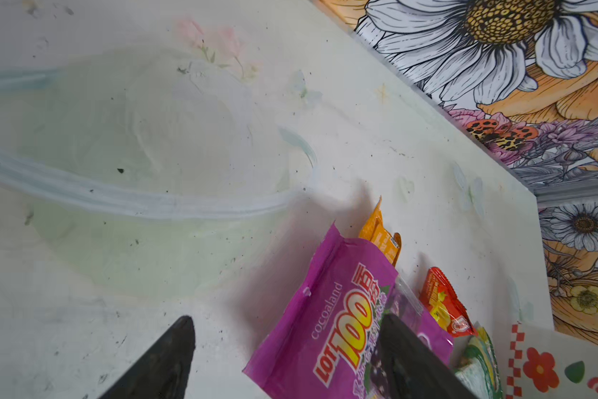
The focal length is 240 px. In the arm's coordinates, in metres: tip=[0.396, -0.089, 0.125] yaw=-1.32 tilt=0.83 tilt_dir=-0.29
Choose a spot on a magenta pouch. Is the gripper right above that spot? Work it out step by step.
Magenta pouch: pixel (330, 320)
Going straight down, the gripper lands at: (220, 291)
Error right in the picture ≈ 0.062 m
Error up in the picture ≈ -0.015 m
Picture right, in the arm's axes = (cos(yaw), sin(yaw)) = (cos(-1.32), sin(-1.32)) = (0.248, -0.969)
Picture up, in the arm's axes = (-sin(yaw), cos(yaw)) = (0.969, 0.248)
Move = error right · picture right + error up · picture up = 0.062 · (0.248, -0.969) + (-0.015) · (0.969, 0.248) = (0.001, -0.064) m
New position = tip + move = (0.396, -0.089) + (0.001, -0.064) = (0.397, -0.153) m
Distance to move = √(0.001² + (-0.064)²) = 0.064 m
Lined up (within 0.02 m)? 0.064 ≥ 0.02, so no
